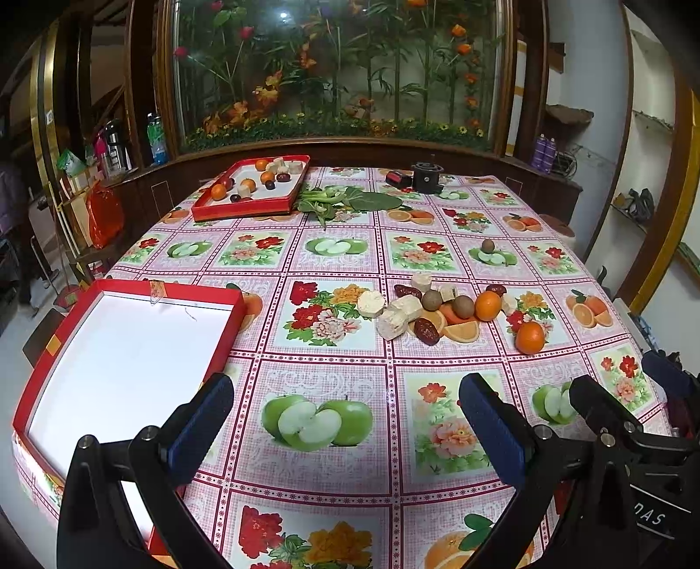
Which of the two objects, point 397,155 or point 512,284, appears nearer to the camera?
point 512,284

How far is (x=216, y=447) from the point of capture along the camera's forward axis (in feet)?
0.519

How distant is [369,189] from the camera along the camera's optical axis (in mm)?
521

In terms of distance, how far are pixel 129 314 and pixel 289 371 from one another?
21.6 centimetres

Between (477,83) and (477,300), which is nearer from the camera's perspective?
(477,300)

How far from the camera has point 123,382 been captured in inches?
7.05

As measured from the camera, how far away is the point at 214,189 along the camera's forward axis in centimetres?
46.2

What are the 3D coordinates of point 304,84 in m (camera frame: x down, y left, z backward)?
(-0.955, 0.190, -0.934)

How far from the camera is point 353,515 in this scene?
5.09 inches

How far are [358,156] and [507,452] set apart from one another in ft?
4.084

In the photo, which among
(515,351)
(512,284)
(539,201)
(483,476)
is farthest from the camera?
(539,201)

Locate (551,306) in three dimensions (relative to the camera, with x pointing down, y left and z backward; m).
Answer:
(0.012, -0.257, -0.268)

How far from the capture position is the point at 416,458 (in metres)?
0.159

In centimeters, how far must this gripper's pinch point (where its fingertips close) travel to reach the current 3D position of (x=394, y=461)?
8.9

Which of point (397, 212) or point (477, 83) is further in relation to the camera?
point (477, 83)

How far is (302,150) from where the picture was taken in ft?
3.540

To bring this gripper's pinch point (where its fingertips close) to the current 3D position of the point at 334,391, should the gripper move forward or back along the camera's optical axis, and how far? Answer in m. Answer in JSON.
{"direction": "forward", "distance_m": 0.071}

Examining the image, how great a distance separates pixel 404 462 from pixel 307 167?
1.897 feet

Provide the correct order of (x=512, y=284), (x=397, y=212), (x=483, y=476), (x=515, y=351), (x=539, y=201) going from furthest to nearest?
(x=539, y=201) > (x=397, y=212) > (x=512, y=284) > (x=515, y=351) > (x=483, y=476)

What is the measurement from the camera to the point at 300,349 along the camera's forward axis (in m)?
0.230

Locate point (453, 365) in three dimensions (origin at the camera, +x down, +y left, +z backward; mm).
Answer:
(61, -94, -218)

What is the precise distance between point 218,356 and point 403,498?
0.174 meters

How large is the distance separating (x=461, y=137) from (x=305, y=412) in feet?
4.563

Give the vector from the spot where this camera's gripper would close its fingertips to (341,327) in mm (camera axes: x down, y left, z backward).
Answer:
(-6, 4, -119)

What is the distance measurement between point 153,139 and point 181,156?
195 mm

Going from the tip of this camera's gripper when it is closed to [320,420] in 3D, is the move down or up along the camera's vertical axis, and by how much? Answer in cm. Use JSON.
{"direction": "down", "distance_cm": 5.6}

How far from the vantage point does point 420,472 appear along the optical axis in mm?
151
